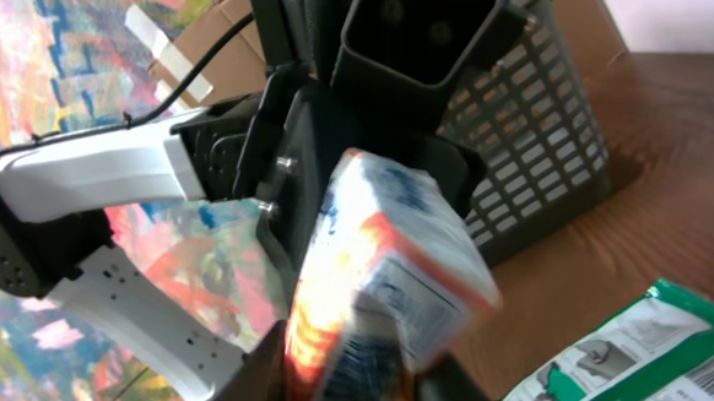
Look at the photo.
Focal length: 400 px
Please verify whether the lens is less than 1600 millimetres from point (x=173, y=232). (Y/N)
Y
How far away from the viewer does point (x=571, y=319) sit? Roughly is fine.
421 millimetres
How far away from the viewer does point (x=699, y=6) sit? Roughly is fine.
636 millimetres
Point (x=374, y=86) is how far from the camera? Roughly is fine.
155 millimetres
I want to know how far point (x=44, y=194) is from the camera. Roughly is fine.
305 millimetres
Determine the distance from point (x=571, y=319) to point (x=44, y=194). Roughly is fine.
503 millimetres
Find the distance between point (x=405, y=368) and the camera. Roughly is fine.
69 millimetres
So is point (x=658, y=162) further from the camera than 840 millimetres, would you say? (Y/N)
N
